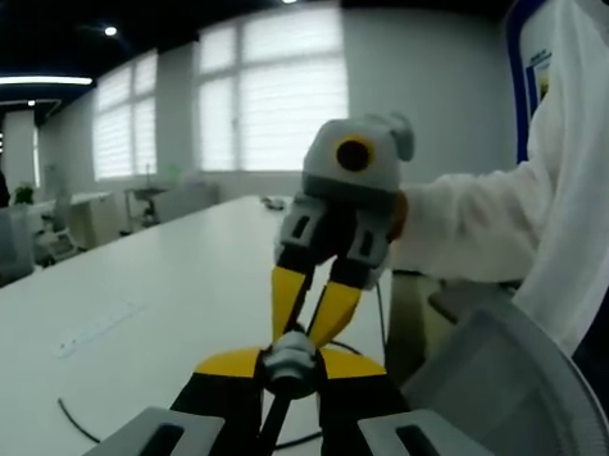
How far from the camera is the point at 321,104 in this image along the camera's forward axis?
2.30m

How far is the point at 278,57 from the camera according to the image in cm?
225.1

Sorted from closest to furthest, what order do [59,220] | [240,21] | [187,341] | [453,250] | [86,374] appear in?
[453,250]
[86,374]
[187,341]
[59,220]
[240,21]

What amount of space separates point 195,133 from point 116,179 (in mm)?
1650

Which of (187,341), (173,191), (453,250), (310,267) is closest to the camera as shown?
(310,267)

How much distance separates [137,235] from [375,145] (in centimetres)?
131.3

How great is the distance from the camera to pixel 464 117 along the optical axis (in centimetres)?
194.6

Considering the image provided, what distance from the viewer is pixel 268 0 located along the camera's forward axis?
6.685 ft

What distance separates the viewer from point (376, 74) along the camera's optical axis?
207.6cm

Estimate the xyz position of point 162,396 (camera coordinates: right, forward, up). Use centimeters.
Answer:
(-22.2, 32.7, -27.1)

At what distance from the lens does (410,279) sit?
7.937 ft

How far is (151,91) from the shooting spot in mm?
2690

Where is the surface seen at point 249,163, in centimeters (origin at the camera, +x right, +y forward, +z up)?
(-55.3, 264.6, 65.6)

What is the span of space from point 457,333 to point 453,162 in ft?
7.50

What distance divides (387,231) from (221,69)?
2939 mm

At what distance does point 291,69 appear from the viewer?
2263 mm

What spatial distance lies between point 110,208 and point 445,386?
11.810 feet

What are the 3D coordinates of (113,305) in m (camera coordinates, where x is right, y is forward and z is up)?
(-0.496, 0.559, -0.205)

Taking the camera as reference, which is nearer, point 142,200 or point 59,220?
point 59,220

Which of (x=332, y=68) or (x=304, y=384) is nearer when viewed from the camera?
(x=304, y=384)

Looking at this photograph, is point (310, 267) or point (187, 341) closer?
point (310, 267)

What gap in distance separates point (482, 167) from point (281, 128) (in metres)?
1.92

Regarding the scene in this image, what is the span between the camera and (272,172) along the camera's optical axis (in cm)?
260.4
